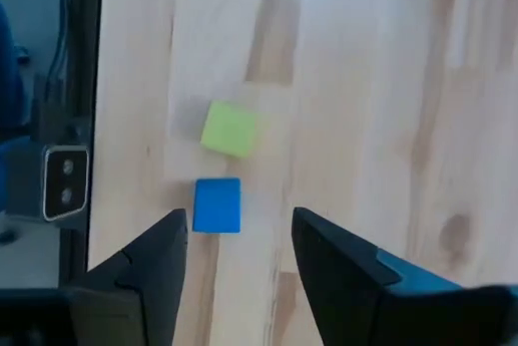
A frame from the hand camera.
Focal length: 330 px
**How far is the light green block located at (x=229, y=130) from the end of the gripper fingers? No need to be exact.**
around 113 mm

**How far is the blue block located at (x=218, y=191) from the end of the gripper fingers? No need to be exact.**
around 103 mm

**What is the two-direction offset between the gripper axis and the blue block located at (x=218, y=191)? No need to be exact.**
left 7 mm, then down 34 mm

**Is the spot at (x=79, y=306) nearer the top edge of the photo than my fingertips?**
no

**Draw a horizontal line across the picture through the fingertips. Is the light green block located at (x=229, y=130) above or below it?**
above

